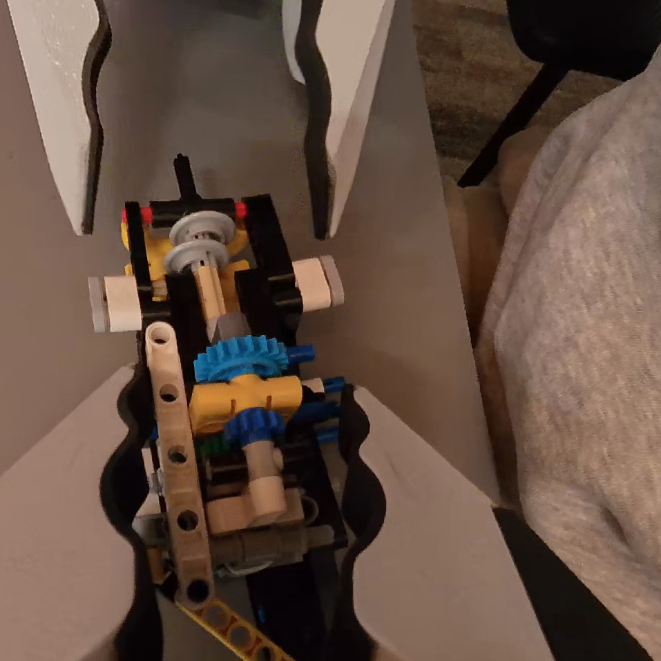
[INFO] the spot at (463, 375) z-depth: 0.214 m
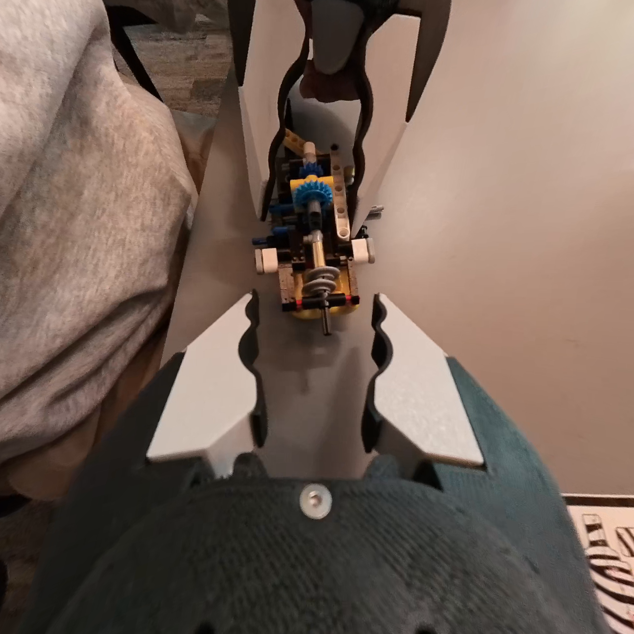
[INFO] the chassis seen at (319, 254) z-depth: 0.150 m
